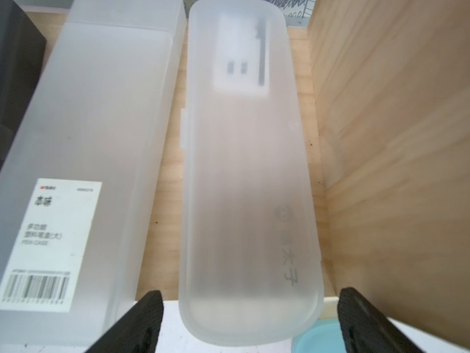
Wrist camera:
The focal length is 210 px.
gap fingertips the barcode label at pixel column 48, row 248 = 97 millimeters
